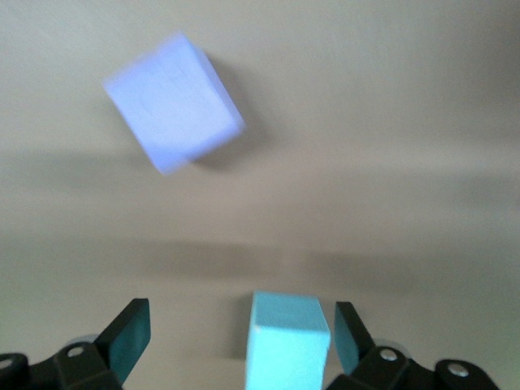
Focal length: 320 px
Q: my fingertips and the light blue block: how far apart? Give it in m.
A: 0.089
